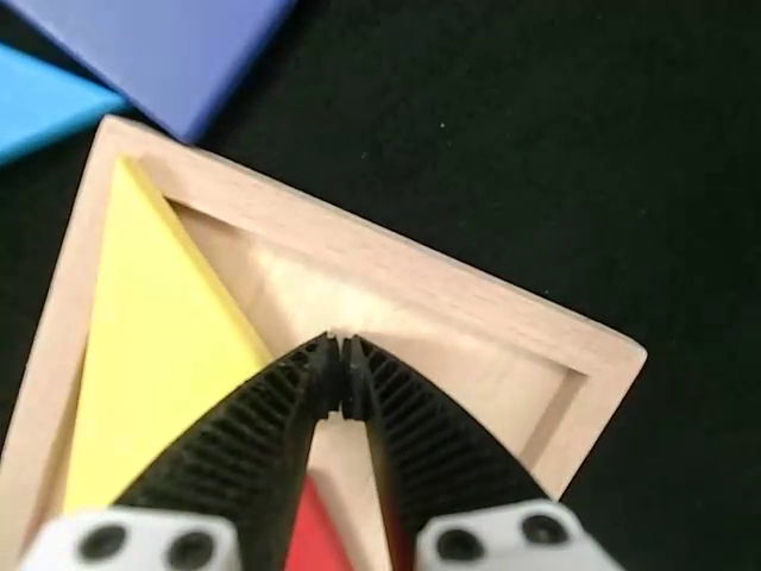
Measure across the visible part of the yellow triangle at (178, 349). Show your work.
Real size ≈ 3.8 cm
Opposite edges: (88, 336), (267, 363)
Apparent size = √((267 − 88)² + (363 − 336)²) = 181 px
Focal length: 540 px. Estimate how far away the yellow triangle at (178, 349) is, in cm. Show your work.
Depth = focal length × real size ÷ apparent size = 540 × 3.8 ÷ 181 = 11.3 cm
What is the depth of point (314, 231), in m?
0.117
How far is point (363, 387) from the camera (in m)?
0.115
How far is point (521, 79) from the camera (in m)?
0.110
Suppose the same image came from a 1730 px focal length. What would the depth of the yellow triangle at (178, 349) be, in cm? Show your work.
Depth = focal length × real size ÷ apparent size = 1730 × 3.8 ÷ 181 = 36.3 cm
